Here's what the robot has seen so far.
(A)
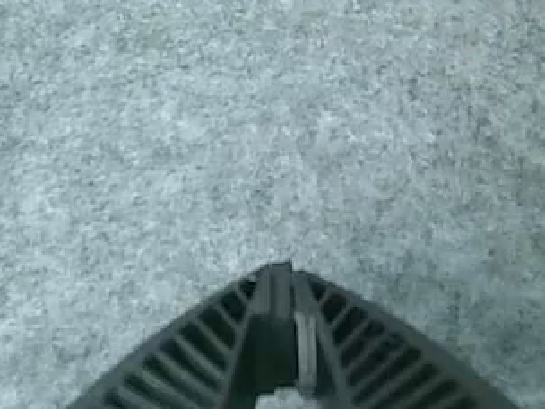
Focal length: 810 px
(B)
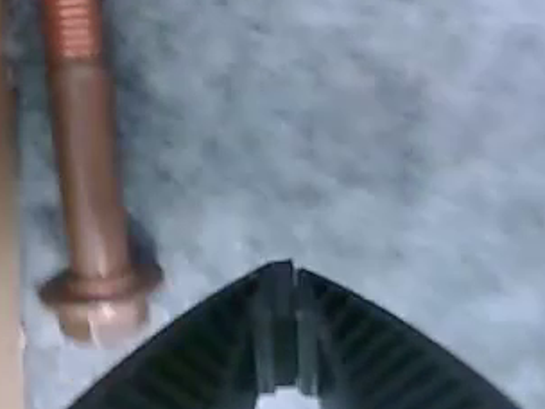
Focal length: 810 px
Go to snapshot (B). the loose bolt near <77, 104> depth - 13 cm
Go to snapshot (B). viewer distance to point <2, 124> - 14 cm
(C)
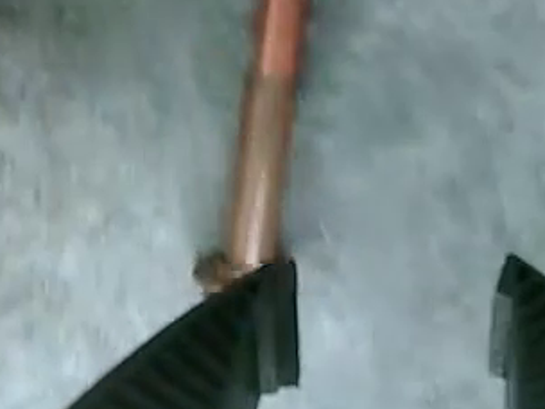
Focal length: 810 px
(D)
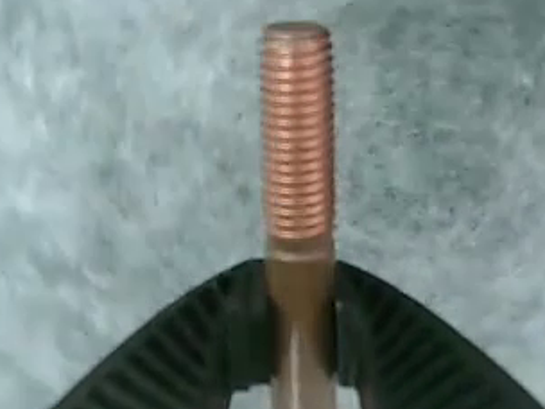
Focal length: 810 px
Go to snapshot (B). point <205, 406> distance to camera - 10 cm
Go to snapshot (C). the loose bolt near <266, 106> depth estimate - 15 cm
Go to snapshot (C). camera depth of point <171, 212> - 17 cm
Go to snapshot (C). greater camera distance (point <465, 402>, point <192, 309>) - point <465, 402>
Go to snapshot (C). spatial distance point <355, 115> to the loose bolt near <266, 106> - 2 cm
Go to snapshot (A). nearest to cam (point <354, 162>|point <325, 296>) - point <325, 296>
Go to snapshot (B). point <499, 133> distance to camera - 13 cm
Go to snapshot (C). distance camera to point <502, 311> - 12 cm
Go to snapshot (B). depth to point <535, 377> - 15 cm
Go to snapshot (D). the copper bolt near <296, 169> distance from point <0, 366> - 11 cm
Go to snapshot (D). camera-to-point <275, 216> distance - 12 cm
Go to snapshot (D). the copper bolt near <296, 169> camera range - 12 cm
